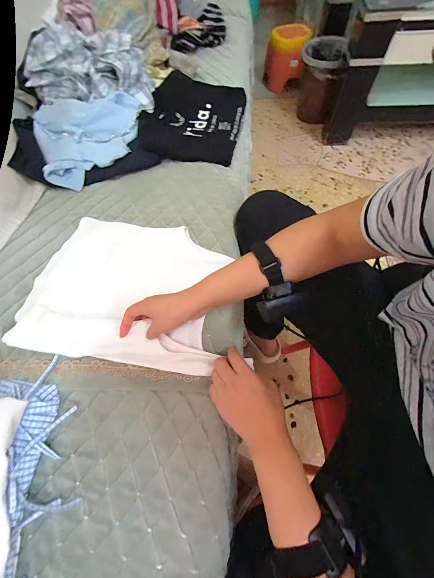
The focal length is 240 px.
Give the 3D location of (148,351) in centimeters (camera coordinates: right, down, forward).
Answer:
(-11.2, 10.1, 39.6)

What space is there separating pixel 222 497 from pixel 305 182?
1.243 meters

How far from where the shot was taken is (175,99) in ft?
2.256

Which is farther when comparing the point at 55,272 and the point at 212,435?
the point at 55,272

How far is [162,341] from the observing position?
0.397 meters

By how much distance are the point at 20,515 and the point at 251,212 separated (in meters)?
0.597

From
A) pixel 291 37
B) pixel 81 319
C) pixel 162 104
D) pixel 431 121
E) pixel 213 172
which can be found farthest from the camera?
pixel 291 37

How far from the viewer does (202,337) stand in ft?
1.382

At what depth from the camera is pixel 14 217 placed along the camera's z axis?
0.546m

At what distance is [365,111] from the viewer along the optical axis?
1.178 metres

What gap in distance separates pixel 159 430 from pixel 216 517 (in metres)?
0.130

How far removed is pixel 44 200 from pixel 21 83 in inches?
15.12

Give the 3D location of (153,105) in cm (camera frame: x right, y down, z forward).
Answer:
(-17.6, -51.1, 67.7)

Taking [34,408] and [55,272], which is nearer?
[34,408]

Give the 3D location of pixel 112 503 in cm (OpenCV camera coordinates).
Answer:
(-13.7, 28.2, 32.0)

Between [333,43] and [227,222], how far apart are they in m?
1.235

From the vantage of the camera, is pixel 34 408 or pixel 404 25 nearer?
pixel 34 408

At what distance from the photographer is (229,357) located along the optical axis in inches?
14.15

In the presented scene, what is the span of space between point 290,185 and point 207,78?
0.576m

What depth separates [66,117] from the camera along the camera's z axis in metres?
0.610

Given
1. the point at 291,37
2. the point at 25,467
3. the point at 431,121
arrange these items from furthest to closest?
the point at 291,37 > the point at 431,121 > the point at 25,467

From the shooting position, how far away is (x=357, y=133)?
50.96 inches

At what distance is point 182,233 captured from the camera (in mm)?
490
